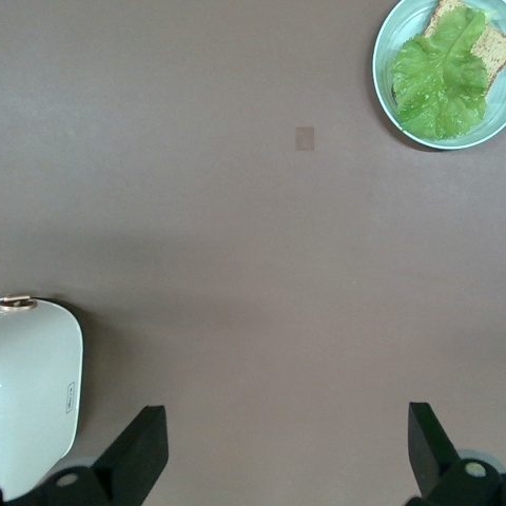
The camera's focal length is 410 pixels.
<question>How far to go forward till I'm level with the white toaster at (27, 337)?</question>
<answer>The white toaster at (27, 337) lies ahead of the gripper tips, along the gripper axis, by 28.5 centimeters.</answer>
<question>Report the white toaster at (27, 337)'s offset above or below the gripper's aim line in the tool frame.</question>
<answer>The up/down move of the end effector in its own frame that lines it up with the white toaster at (27, 337) is 5.3 centimeters down.</answer>
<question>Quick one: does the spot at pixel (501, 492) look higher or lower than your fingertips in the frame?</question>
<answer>The spot at pixel (501, 492) is lower in the frame.</answer>
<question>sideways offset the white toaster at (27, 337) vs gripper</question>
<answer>I need to move sideways to line up with the white toaster at (27, 337), and the move is 31.2 centimeters left.</answer>
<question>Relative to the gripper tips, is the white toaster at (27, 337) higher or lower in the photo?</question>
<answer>In the photo, the white toaster at (27, 337) appears higher than the gripper tips.</answer>
